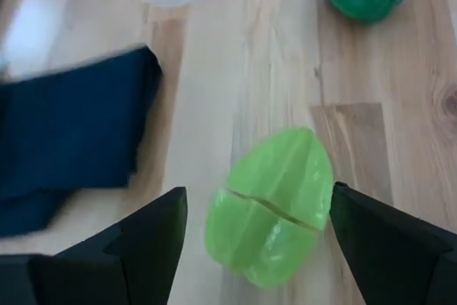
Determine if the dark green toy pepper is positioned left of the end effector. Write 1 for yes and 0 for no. 0
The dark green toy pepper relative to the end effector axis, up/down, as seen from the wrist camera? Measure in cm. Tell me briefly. Move 7.8 cm up.
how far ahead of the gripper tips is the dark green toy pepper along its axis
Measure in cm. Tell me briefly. 8.5 cm or so.
